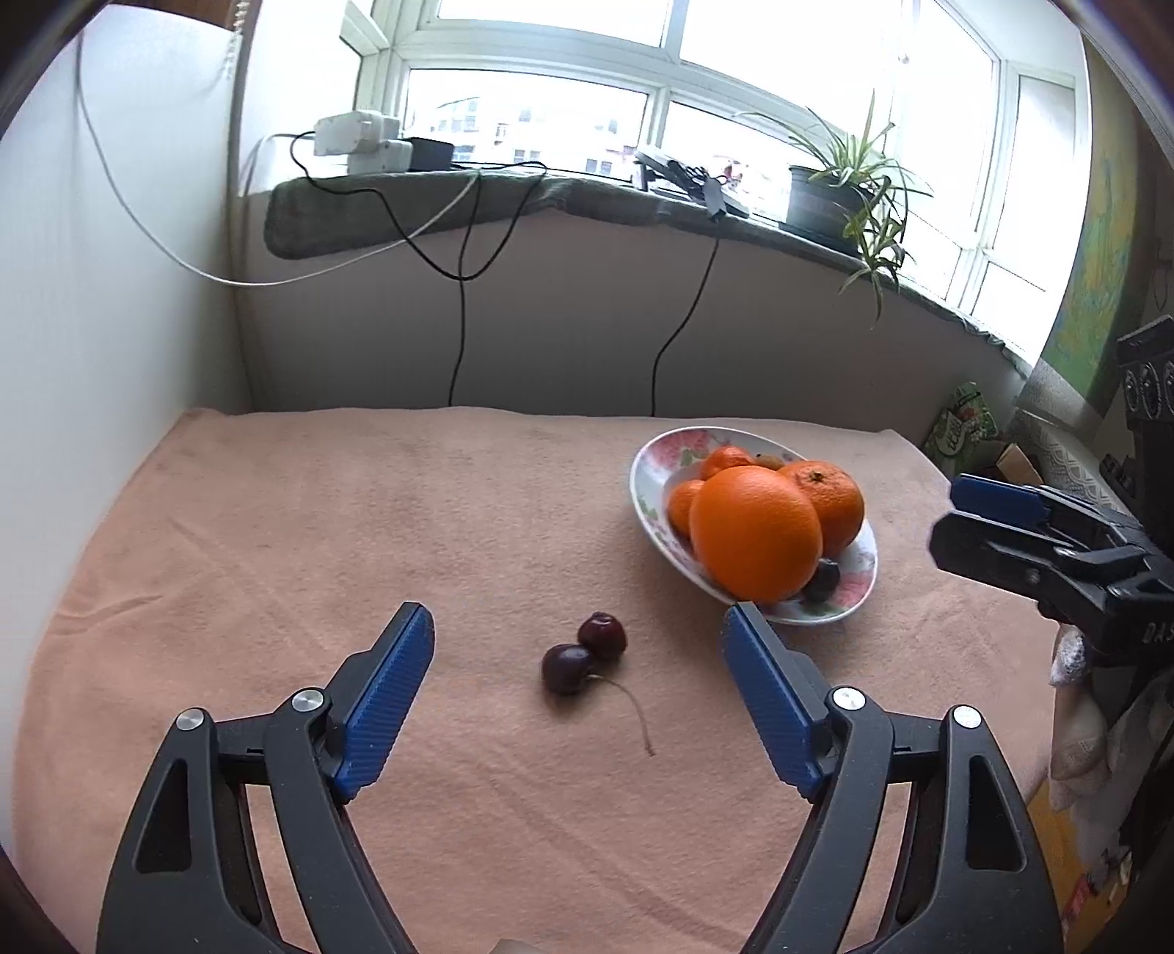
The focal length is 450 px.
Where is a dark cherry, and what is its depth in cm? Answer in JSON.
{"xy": [601, 630], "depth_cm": 20.4}
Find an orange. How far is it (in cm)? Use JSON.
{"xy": [756, 534], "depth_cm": 19.5}
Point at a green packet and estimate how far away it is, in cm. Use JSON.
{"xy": [963, 425], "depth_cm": 65.3}
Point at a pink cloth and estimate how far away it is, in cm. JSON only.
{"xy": [263, 544], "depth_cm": 22.1}
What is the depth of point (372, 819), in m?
0.127
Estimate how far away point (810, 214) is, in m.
0.503
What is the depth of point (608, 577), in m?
0.251
